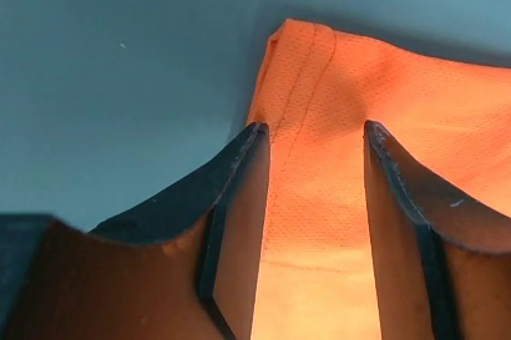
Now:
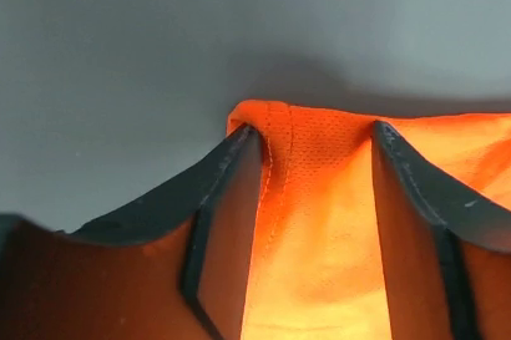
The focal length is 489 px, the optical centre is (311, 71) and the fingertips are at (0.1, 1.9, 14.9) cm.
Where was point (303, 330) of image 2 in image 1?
[312, 268]
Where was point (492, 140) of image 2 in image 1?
out of view
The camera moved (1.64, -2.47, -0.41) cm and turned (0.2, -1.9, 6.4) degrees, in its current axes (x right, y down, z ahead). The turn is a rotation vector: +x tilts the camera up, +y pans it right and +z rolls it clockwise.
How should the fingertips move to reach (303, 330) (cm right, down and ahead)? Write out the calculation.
In image 1: (312, 268)
Lens distortion: small
Without the rotation = (312, 268) rotated by (-0.2, 1.9, -6.4) degrees = (350, 268)
Parallax in y = 268 - 330 = -62 px
Pixels from centre = 268 - 71 = 197 px
Depth = (focal length × move down - pixels from centre × move ahead) / parallax = (489 × (-2.47) - 197 × (-0.41)) / (-62) = (-1207.83 - (-80.77)) / (-62) = -1127.06 / (-62) = 18.2 cm
Right of the camera = (x - centre x) × depth / focal length = (303 - 311) × 18.2 / 489 = -0.3 cm
Down from the camera = (y - centre y) × depth / focal length = (330 - 71) × 18.2 / 489 = 9.6 cm
Offset = (right, down, depth) - fingertips = (-0.3, 9.6, 18.2) - (0.1, 1.9, 14.9) = (-0.4, 7.7, 3.3) cm
If I closed now, would that point be between the fingertips? no
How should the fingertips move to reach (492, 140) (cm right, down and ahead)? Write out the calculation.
In image 1: out of view, so can't triangulate
Depth ≈ 17.2 cm
Right of the camera = (x - centre x) × depth / focal length = (492 - 311) × 17.2 / 489 = 6.4 cm
Down from the camera = (y - centre y) × depth / focal length = (140 - 71) × 17.2 / 489 = 2.4 cm
Offset = (right, down, depth) - fingertips = (6.4, 2.4, 17.2) - (0.1, 1.9, 14.9) = (6.3, 0.5, 2.3) cm
If I closed now, would that point be between the fingertips? no
